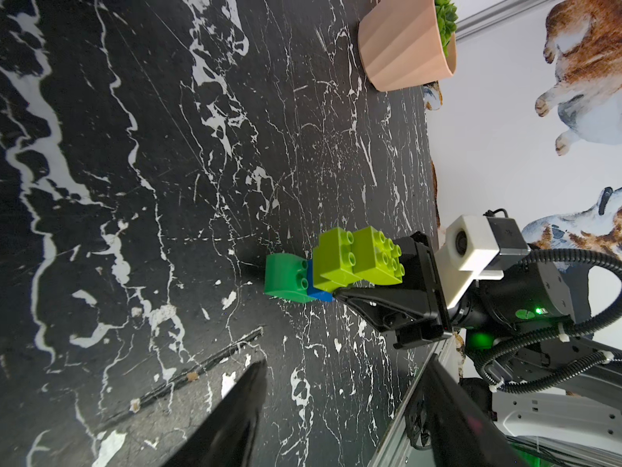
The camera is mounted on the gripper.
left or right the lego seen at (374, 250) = right
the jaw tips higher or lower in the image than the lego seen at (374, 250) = lower
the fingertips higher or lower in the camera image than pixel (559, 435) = higher
